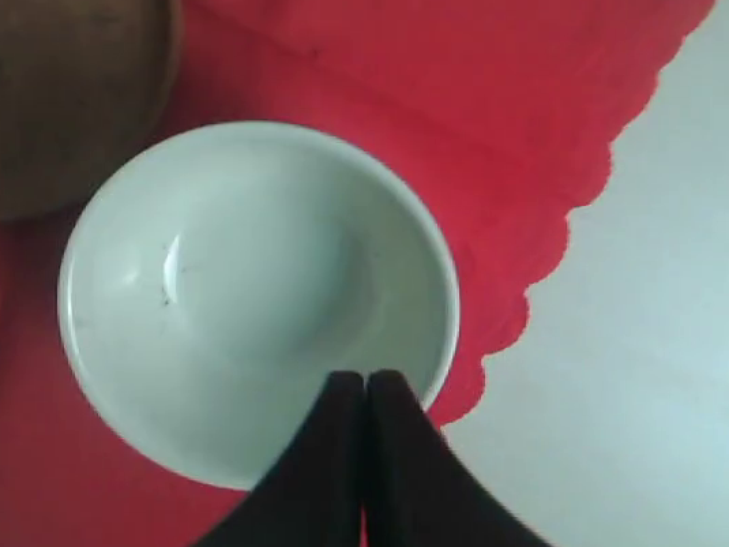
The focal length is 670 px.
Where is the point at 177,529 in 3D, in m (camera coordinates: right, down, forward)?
(-0.081, 0.110, 0.299)

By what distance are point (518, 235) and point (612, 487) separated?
0.127 metres

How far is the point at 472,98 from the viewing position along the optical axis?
0.251m

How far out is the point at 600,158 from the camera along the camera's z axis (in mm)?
262

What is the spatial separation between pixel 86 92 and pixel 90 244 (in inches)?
2.42

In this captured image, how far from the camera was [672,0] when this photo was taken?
9.73 inches

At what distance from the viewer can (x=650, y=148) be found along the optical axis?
263 millimetres

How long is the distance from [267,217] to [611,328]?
0.491 ft

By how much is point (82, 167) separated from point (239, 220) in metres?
0.059

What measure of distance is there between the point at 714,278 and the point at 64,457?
0.279 metres

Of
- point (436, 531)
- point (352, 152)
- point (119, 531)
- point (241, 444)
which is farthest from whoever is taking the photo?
point (119, 531)

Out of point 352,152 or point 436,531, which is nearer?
point 436,531

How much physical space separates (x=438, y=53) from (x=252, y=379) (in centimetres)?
14.2

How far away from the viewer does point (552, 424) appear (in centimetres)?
29.7

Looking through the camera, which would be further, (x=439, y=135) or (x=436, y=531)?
(x=439, y=135)

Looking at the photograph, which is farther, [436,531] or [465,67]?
[465,67]

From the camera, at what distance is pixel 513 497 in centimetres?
30.6

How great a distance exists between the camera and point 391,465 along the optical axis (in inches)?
3.40

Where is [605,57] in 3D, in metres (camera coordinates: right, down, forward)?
(0.091, -0.081, 0.251)

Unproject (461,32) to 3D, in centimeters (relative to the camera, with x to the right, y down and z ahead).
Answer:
(3.6, -8.9, 24.4)

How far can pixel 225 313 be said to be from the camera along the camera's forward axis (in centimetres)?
26.3

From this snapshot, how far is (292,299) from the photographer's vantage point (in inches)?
10.40

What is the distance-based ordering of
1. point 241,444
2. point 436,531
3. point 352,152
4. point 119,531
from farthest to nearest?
point 119,531, point 241,444, point 352,152, point 436,531
